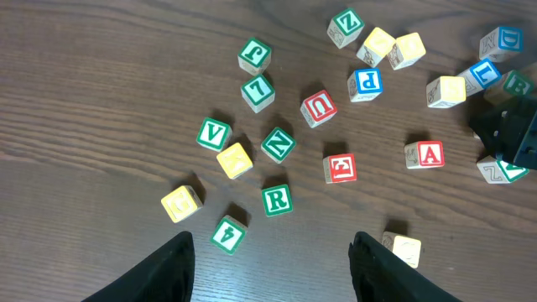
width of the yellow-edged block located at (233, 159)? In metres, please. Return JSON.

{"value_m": 0.029}

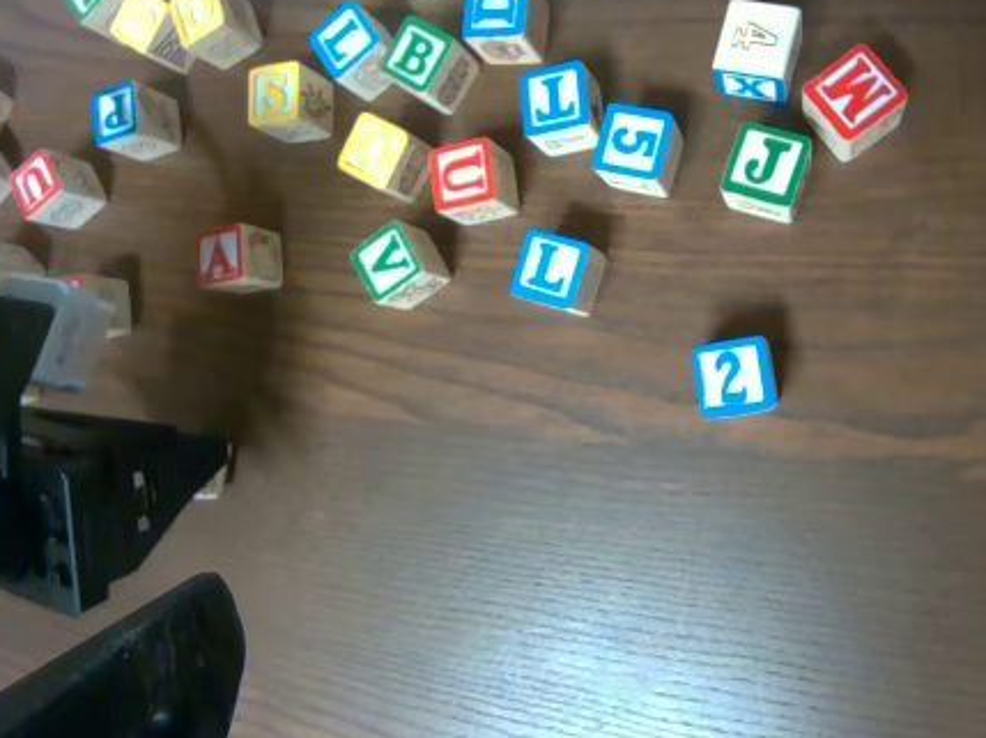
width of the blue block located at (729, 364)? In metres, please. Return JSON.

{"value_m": 0.030}

